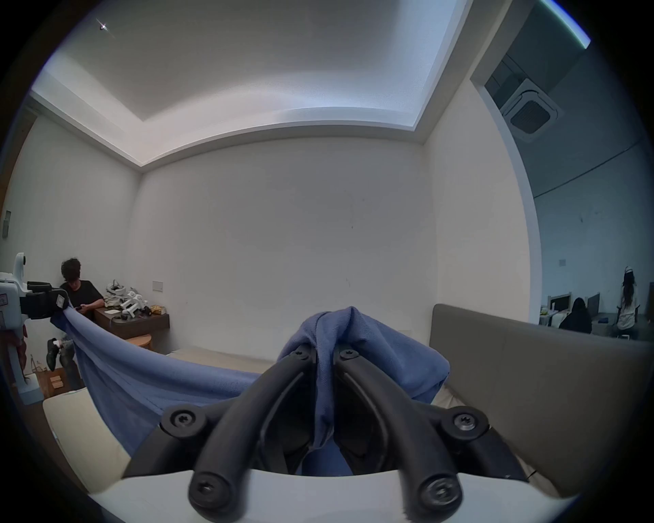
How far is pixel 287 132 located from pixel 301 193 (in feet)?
1.930

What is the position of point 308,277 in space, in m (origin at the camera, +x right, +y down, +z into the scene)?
(-0.132, 0.113, 1.359)

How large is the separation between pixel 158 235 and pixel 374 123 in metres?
2.264

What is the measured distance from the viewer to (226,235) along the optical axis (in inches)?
55.71

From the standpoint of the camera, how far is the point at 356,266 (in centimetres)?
135.1

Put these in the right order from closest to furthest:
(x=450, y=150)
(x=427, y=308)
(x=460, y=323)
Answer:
(x=460, y=323), (x=450, y=150), (x=427, y=308)

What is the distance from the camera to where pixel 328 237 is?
137.6 centimetres

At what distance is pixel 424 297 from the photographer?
1305mm

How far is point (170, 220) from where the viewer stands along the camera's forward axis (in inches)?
57.57

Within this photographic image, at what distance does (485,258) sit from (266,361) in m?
1.583

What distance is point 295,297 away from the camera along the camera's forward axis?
53.21 inches

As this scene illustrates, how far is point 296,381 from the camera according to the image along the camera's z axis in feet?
0.235

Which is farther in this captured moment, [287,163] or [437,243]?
[287,163]

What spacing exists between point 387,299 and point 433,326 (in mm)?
402

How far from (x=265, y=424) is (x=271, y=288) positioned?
54.35 inches

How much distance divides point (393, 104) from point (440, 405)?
2314mm

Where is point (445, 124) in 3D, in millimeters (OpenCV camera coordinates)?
(865, -1004, 994)

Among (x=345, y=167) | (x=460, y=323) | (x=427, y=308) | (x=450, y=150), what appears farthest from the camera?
(x=345, y=167)

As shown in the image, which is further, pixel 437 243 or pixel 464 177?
pixel 437 243

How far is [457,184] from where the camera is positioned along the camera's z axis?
1006 millimetres

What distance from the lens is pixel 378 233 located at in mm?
1362

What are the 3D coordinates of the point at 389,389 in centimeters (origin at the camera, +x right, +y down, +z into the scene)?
(2.4, 4.9, 6.1)
